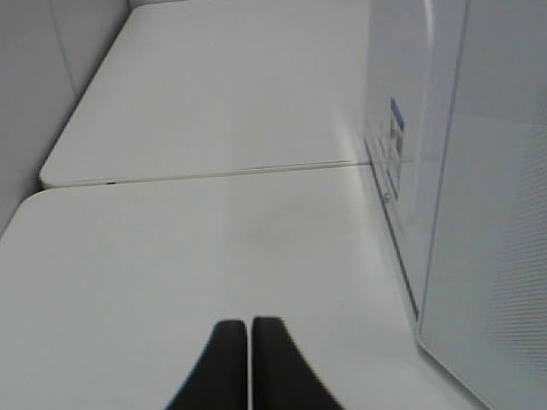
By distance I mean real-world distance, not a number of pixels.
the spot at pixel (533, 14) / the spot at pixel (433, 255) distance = 5.8 inches
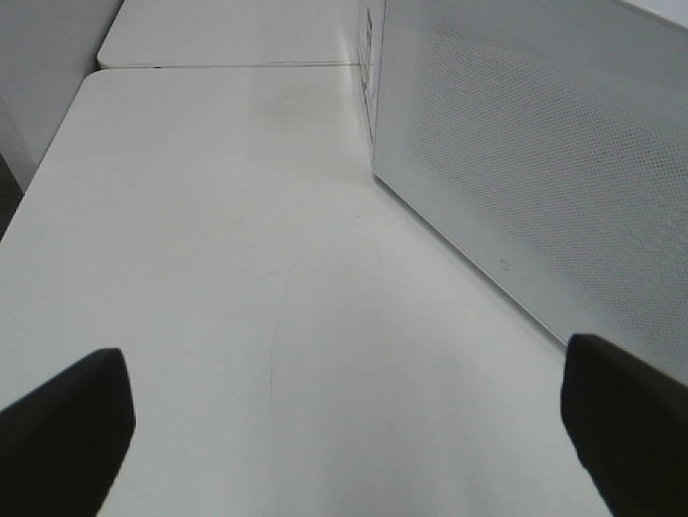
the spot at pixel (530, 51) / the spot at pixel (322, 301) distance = 9.6 inches
